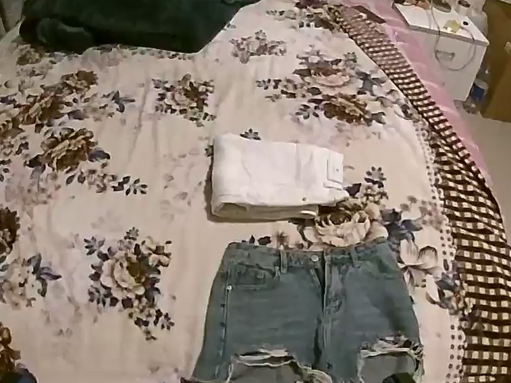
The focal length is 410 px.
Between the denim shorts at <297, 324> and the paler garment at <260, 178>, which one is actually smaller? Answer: paler garment
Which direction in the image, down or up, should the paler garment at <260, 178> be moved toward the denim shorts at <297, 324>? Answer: down
